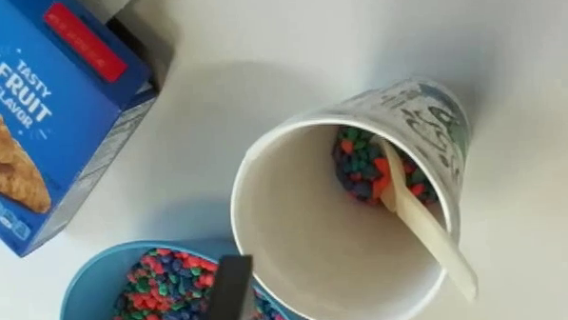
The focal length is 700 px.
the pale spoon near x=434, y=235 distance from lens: 25.0 centimeters
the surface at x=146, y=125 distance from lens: 43.1 centimeters
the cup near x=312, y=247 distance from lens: 30.5 centimeters
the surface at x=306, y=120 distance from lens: 25.2 centimeters
